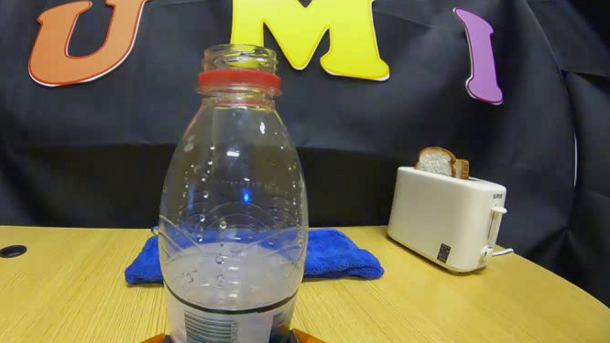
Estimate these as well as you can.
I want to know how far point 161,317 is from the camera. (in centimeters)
Roughly 21.3 centimeters.
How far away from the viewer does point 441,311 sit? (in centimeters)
About 27.9 centimeters from the camera.
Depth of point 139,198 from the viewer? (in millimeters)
474 millimeters.
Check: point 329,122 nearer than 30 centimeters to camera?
nope
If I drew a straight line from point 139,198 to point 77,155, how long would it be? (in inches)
About 6.2 inches apart.
